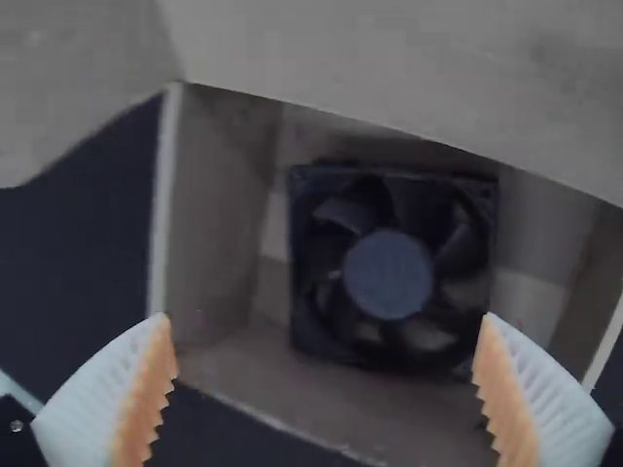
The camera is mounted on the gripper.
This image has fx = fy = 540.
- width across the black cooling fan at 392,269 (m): 0.093
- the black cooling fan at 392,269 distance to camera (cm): 23.9
